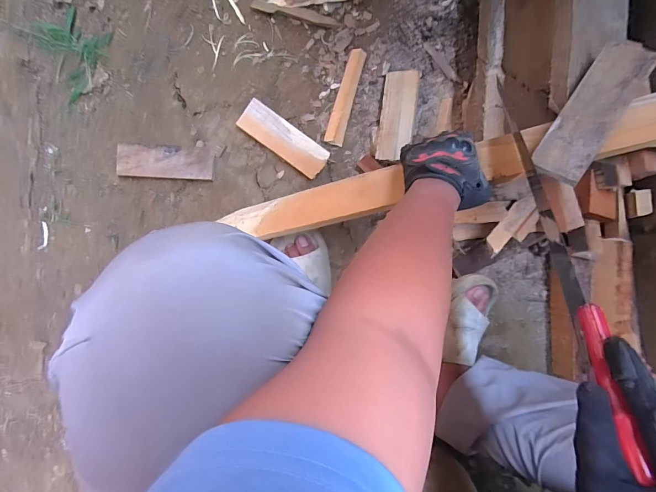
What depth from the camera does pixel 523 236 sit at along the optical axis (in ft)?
2.055

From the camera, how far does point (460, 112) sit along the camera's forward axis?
68.1 cm

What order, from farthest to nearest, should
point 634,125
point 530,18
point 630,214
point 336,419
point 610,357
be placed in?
1. point 630,214
2. point 530,18
3. point 634,125
4. point 610,357
5. point 336,419

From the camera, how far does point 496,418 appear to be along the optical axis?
1.687ft

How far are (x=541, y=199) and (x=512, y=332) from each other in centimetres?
26.1

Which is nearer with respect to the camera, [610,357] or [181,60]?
[610,357]

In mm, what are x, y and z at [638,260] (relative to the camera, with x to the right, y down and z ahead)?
(543, 25, 620)

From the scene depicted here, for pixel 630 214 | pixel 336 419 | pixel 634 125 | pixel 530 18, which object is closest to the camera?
pixel 336 419

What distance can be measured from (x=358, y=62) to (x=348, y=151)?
0.164 meters

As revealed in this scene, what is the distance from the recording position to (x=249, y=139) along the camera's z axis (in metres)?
0.673

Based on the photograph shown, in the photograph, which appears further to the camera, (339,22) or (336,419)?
(339,22)

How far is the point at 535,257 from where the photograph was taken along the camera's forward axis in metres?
0.685

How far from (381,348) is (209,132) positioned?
60.3 centimetres

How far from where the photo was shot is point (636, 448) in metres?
0.266

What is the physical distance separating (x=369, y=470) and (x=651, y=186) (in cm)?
73.3

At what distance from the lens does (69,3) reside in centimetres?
65.8

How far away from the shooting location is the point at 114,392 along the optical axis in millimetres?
170

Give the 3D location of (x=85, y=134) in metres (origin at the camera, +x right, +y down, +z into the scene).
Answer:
(-0.458, -0.211, 0.668)

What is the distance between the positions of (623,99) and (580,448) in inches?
15.28

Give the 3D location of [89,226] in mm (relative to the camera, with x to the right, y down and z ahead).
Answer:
(-451, -36, 668)

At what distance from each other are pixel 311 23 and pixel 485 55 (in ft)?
1.026

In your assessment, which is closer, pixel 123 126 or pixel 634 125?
pixel 634 125

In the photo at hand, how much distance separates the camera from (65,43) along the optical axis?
654 millimetres
